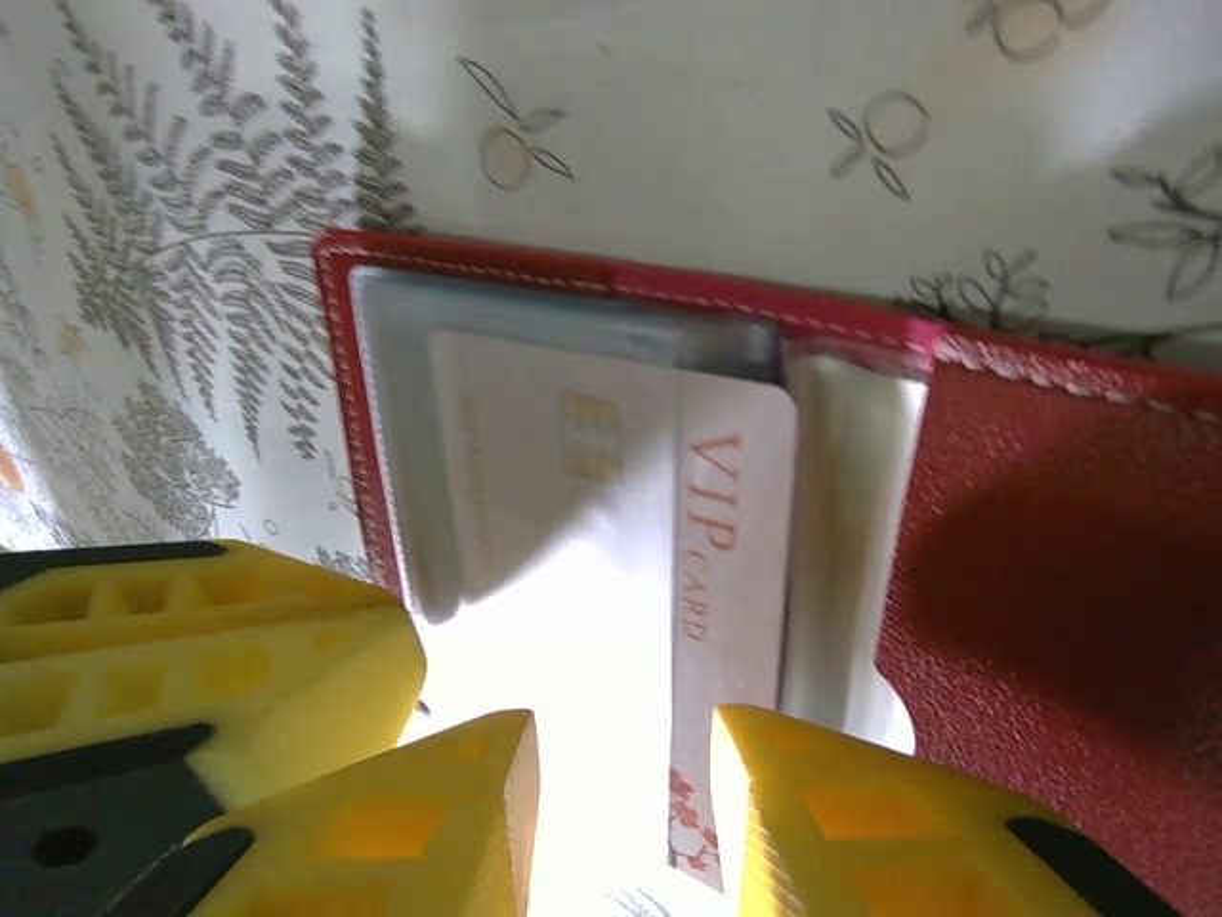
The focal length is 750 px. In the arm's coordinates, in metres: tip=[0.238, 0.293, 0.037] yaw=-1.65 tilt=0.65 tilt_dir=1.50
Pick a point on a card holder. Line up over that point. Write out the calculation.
Card holder: pixel (1037, 619)
Going straight down, the gripper lands at: (711, 651)
Gap right in the image ≈ 0.038 m
Gap up in the image ≈ 0.023 m
Image right, in the arm's axes = (cos(yaw), sin(yaw)) = (cos(-1.65), sin(-1.65)) = (-0.079, -0.997)
Image up, in the arm's axes = (-sin(yaw), cos(yaw)) = (0.997, -0.079)
Move = gap right · image right + gap up · image up = 0.038 · (-0.079, -0.997) + 0.023 · (0.997, -0.079) = (0.020, -0.040) m
Goal = tip + move = (0.238, 0.293) + (0.020, -0.040) = (0.258, 0.253) m
Length of the move = √(0.020² + (-0.040)²) = 0.045 m
Already lined up (within 0.02 m)? 0.045 ≥ 0.02, so no
